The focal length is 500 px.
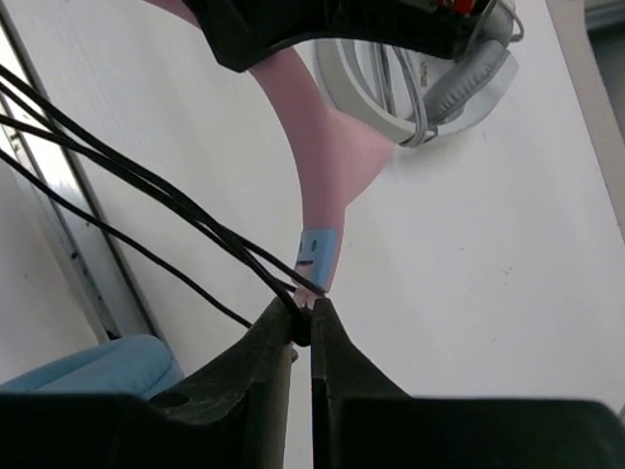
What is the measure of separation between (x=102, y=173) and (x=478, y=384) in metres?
0.449

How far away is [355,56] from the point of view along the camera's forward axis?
469 mm

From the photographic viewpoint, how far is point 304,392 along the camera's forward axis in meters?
0.078

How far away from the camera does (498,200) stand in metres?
0.614

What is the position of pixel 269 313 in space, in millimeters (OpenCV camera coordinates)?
(-11, 20, 127)

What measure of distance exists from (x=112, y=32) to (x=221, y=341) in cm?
25.7

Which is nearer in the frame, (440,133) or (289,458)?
(289,458)

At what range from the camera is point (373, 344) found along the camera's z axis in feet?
1.594

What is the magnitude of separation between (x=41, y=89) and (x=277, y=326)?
0.332m

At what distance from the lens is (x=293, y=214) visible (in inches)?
17.90

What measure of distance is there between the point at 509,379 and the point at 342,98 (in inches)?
15.21

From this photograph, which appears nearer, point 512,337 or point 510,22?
point 510,22

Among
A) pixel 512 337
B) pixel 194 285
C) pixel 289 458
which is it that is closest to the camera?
pixel 289 458

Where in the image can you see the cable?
(122,166)

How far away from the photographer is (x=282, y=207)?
44.9cm

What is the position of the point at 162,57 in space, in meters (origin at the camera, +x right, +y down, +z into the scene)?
(-0.121, -0.143, 0.406)

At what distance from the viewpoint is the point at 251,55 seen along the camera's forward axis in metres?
0.181

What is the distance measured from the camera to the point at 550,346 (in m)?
0.640
